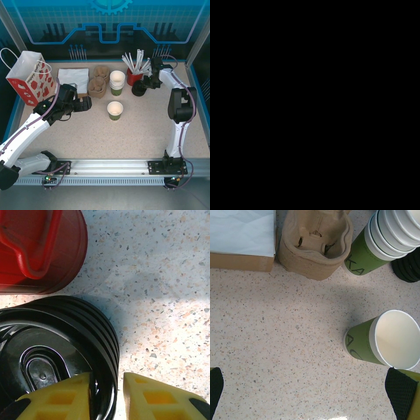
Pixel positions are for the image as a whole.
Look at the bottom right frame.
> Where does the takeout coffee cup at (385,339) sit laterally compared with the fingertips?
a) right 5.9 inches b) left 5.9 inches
a) right 5.9 inches
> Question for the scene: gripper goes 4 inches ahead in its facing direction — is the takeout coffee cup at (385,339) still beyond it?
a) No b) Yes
b) Yes
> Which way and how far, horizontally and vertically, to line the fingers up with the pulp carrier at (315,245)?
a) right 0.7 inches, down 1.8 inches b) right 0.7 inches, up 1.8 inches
b) right 0.7 inches, up 1.8 inches
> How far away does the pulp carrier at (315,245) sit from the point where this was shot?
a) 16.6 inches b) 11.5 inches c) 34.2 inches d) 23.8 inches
b) 11.5 inches
